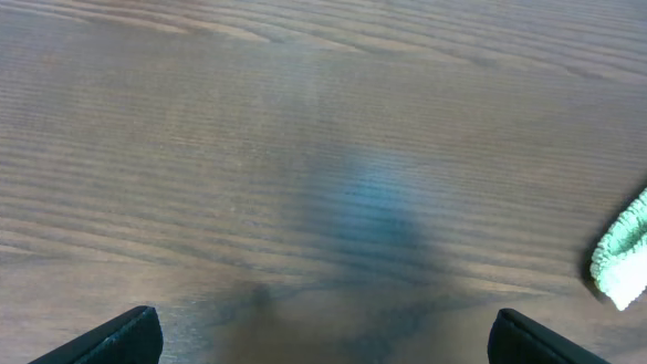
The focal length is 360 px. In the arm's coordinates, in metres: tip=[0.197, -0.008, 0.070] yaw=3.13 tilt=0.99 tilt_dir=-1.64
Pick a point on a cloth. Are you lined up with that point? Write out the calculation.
Cloth: at (633, 256)
Spot straight below the gripper: (302, 362)
Offset right in the picture: about 0.191 m
Offset up in the picture: about 0.059 m
Picture right, in the arm's axes = (cos(yaw), sin(yaw)) = (cos(3.13), sin(3.13)) = (-1.000, 0.012)
Picture up, in the arm's axes = (-sin(yaw), cos(yaw)) = (-0.012, -1.000)
Move = offset right * picture right + offset up * picture up = 0.191 * (-1.000, 0.012) + 0.059 * (-0.012, -1.000) = (-0.192, -0.057) m
Goal = tip + move = (0.197, -0.008) + (-0.192, -0.057) = (0.005, -0.065) m
Length of the move = sqrt((-0.192)^2 + (-0.057)^2) = 0.200 m
Lined up (within 0.02 m)? 0.200 >= 0.02, so no
